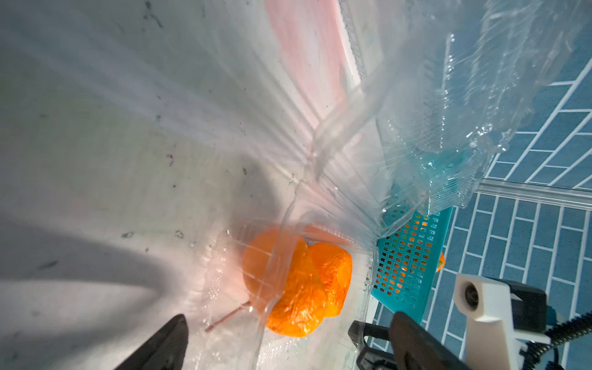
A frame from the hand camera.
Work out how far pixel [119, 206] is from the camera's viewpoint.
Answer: 8.0cm
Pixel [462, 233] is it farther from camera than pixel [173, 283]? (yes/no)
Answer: yes
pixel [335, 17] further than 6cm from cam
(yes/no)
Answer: yes
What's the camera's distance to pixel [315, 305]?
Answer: 12.8cm
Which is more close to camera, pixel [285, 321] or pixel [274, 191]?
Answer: pixel [285, 321]
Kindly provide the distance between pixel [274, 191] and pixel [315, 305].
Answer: 7.4cm
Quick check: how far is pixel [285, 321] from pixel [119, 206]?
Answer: 9.8cm
